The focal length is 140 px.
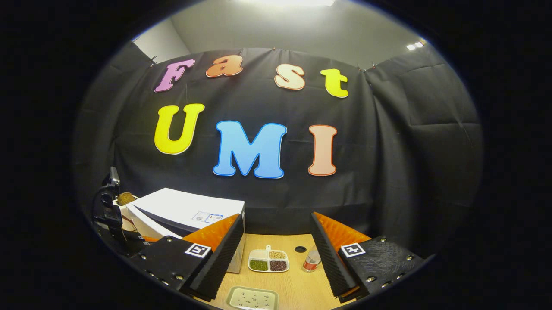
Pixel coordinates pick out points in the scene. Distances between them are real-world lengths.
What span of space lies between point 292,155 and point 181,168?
0.560 metres

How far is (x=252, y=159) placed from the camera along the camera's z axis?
0.628 m

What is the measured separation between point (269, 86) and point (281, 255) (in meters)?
0.911

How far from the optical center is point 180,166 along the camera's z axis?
1.874 ft

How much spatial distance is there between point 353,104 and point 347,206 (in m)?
0.704

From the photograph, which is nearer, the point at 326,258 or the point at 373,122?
the point at 326,258

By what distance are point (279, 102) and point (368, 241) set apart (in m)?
0.709

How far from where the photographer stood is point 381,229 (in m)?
0.542

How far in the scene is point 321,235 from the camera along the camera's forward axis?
9.8cm

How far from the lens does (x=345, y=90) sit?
28.00 inches

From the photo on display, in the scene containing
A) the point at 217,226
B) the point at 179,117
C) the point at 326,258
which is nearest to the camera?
the point at 326,258

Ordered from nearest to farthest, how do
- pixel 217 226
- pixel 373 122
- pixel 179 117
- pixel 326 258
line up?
pixel 326 258
pixel 217 226
pixel 179 117
pixel 373 122

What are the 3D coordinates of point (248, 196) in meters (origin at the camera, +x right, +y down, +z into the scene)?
(-0.133, 0.208, 0.622)

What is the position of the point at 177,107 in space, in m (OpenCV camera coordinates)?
(-0.531, -0.306, 0.550)

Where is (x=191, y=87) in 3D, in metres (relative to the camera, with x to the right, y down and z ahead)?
(-0.481, -0.449, 0.569)

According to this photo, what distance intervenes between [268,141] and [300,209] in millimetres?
412

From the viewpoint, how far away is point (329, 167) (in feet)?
2.228

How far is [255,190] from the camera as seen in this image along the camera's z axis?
2.058 feet

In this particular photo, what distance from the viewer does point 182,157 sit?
0.574m

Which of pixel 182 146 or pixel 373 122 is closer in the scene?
pixel 182 146

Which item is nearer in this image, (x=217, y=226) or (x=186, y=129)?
(x=217, y=226)

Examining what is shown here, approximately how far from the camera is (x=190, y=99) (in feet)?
1.874

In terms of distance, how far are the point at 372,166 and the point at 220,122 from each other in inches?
35.43
